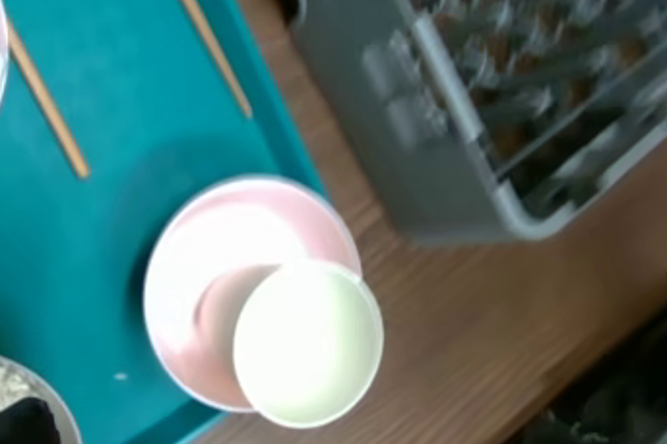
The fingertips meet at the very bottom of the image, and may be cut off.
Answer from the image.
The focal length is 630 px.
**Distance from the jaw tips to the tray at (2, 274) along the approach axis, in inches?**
7.8

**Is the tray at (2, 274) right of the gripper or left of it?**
left

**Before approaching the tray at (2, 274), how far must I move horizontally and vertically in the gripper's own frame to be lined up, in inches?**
left by 5.8, down by 3.8

